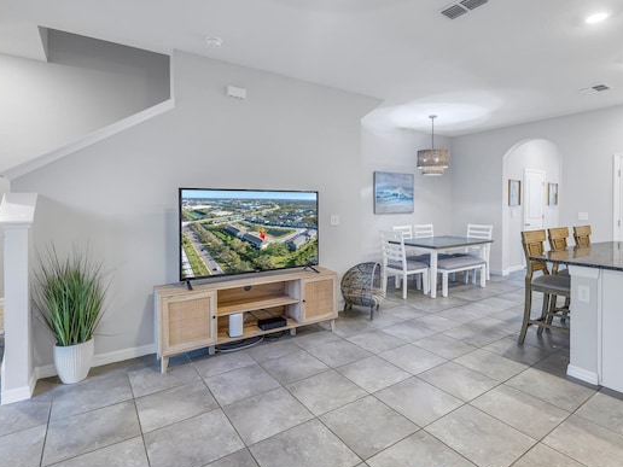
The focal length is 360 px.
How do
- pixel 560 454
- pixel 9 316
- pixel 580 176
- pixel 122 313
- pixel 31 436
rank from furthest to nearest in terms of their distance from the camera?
1. pixel 580 176
2. pixel 122 313
3. pixel 9 316
4. pixel 31 436
5. pixel 560 454

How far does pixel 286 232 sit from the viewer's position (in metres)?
3.74

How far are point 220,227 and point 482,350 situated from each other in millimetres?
2712

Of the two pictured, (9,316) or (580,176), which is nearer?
(9,316)

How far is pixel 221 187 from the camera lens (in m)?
3.69

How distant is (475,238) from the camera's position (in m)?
6.35

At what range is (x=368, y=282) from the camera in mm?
4331

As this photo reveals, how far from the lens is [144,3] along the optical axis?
269 cm

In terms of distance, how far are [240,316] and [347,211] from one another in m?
1.92

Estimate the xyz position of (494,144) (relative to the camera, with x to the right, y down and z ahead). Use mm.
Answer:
(3452, -1677, 6499)

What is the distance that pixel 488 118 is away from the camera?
5699 mm

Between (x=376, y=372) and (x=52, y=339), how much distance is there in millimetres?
2666

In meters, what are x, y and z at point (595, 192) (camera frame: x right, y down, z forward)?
(4.31, -0.62, 5.11)

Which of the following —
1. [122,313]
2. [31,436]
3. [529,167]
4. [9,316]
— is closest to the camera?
[31,436]

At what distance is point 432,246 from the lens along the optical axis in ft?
17.0

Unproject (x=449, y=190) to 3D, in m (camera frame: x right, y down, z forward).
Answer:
(2.94, -0.92, 7.37)

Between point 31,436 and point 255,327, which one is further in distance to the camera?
point 255,327

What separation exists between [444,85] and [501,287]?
3.39 metres

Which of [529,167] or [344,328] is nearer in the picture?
[344,328]

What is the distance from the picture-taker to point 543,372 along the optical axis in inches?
110

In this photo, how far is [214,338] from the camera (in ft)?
10.6

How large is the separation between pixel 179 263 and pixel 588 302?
11.4 feet

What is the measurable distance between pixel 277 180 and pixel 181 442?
264 centimetres
